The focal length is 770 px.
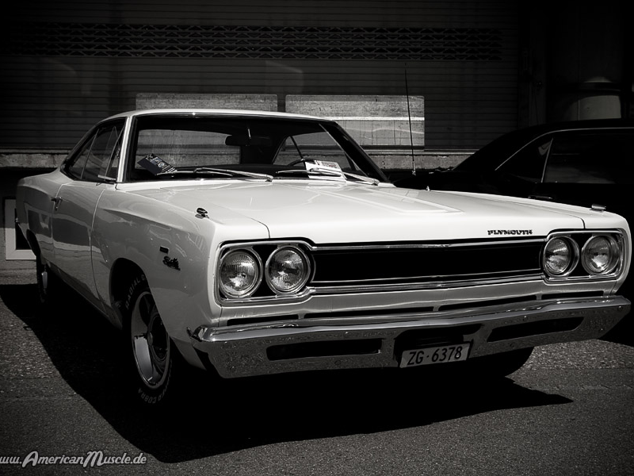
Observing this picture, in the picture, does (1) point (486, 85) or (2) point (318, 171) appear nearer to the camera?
(2) point (318, 171)

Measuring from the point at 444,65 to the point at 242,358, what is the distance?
9786mm

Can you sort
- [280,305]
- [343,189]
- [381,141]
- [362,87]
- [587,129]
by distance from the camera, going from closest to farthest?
[280,305]
[343,189]
[587,129]
[381,141]
[362,87]

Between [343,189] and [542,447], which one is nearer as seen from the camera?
[542,447]

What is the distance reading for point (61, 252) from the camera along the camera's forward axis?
463 centimetres

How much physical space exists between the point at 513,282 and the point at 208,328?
1319 millimetres

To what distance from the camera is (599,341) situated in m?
5.17

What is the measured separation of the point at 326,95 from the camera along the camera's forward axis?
37.6 ft

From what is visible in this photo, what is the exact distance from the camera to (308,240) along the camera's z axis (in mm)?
2860

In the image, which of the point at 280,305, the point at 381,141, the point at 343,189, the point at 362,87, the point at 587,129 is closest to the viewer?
the point at 280,305

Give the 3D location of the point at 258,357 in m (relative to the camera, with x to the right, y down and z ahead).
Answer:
(-0.21, 0.43, 2.79)

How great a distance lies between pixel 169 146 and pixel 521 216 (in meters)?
1.97

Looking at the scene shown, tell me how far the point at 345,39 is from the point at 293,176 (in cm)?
784

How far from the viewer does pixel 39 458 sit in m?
3.02

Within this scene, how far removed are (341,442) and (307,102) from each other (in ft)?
28.4

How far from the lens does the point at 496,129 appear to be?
11951 millimetres

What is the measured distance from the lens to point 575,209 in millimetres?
3611

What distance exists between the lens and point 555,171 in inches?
216

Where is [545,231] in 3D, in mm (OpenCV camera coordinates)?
(979, -29, 3294)

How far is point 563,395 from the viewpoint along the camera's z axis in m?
3.91

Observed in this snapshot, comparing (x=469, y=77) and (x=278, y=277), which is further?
(x=469, y=77)

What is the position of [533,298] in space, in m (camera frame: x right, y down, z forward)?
(0.94, 0.26, 3.35)

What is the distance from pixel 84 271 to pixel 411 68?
8.50 metres
